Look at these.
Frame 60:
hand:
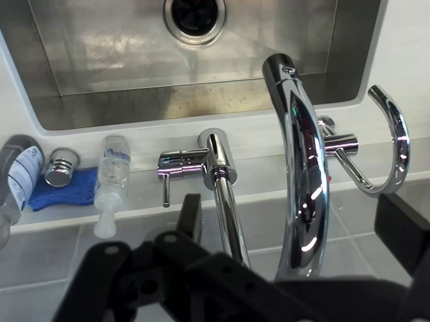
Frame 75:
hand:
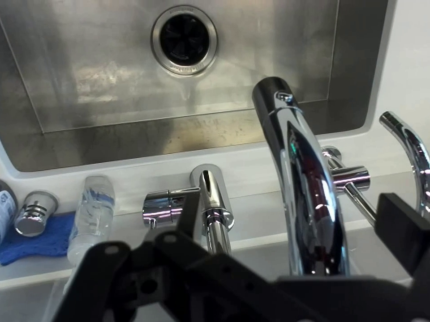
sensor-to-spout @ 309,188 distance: 17.0 centimeters
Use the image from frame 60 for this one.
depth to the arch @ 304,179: 22.4 centimeters
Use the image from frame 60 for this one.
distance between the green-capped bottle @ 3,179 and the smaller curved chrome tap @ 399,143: 50.3 centimeters
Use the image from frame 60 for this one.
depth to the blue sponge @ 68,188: 53.7 centimeters
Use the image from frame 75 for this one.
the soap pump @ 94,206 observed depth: 46.4 centimeters
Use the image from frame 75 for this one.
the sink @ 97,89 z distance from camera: 61.3 centimeters
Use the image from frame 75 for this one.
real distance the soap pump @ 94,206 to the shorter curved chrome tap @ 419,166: 40.1 centimeters
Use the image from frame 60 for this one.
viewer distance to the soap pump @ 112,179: 50.5 centimeters
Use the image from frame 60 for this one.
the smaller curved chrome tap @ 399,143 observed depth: 37.5 centimeters
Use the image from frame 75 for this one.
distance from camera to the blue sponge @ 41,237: 47.7 centimeters
